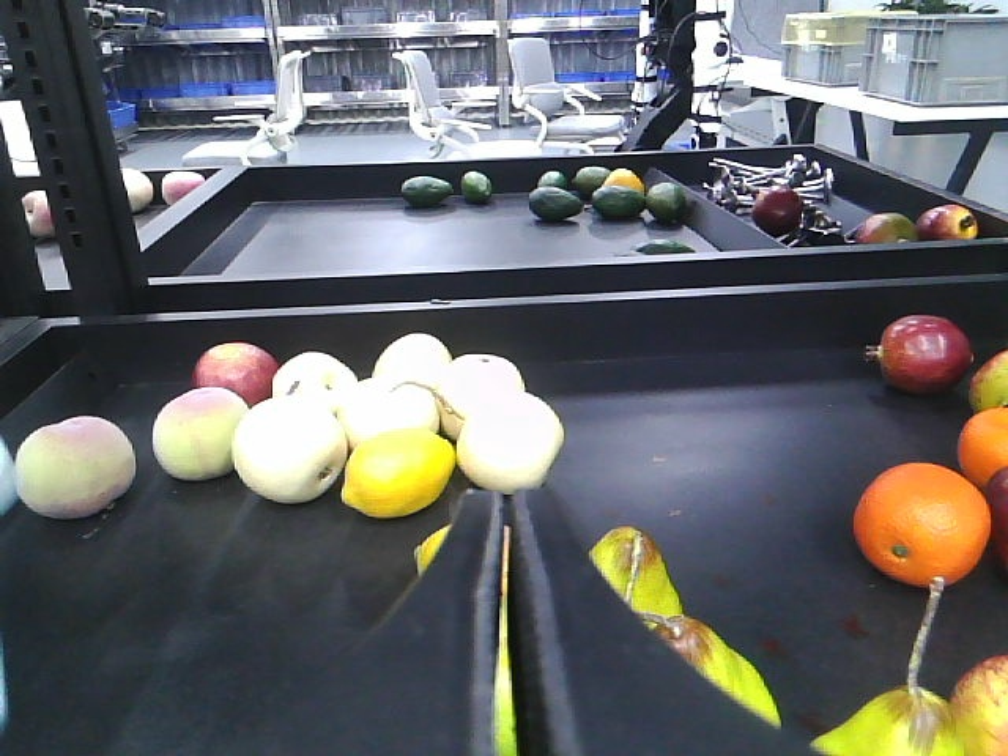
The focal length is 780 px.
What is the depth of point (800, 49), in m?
2.816
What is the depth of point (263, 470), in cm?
59.0
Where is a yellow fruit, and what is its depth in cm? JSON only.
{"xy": [397, 473], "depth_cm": 57.4}
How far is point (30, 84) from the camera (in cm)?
73.7
